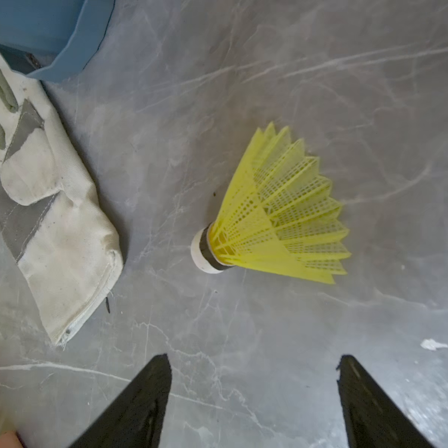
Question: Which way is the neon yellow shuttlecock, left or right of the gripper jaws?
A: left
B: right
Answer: B

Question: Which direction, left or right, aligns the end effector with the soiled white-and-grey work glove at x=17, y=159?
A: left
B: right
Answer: A

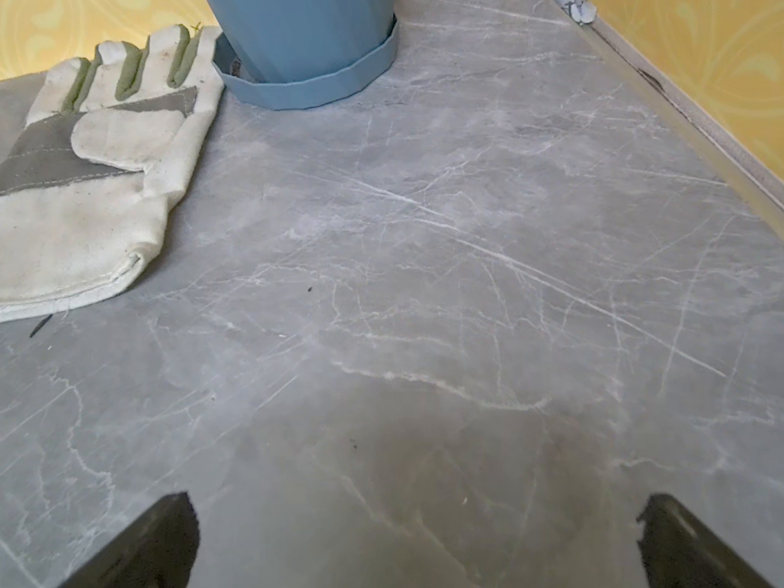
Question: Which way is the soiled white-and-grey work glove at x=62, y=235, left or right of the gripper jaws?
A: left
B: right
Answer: A

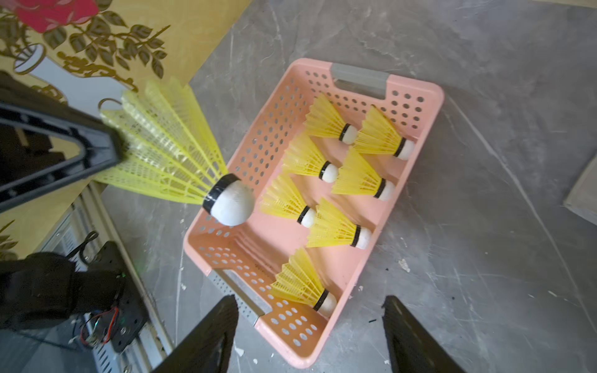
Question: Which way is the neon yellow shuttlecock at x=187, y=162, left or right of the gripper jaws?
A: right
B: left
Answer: B

